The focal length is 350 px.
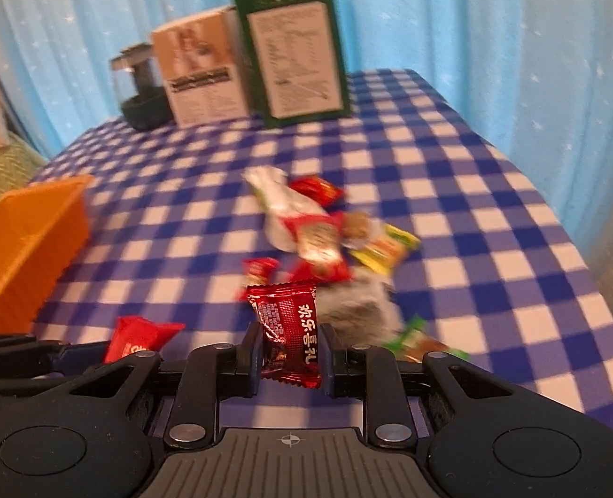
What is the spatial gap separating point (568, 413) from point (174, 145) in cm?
55.1

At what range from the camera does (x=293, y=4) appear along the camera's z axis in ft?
1.161

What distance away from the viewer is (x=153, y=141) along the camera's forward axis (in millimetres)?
542

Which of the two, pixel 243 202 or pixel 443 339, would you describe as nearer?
pixel 443 339

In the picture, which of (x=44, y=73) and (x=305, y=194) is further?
(x=44, y=73)

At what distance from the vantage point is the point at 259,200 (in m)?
0.324

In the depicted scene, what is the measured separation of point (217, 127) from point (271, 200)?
0.280 meters

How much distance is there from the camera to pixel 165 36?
449 mm

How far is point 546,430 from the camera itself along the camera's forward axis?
0.050 meters

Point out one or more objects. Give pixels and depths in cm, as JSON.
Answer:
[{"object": "dark red candy packet", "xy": [289, 336], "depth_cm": 14.0}]

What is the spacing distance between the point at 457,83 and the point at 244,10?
52.1 cm

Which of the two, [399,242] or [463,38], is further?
[463,38]

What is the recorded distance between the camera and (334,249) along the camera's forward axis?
247 millimetres

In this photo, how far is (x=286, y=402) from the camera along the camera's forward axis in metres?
0.192

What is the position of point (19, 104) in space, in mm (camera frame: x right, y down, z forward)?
(-1203, -616, 1016)

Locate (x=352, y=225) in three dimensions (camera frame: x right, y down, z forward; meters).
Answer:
(0.037, -0.019, 0.280)

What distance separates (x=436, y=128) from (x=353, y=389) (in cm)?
38.2

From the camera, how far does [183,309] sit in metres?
0.258
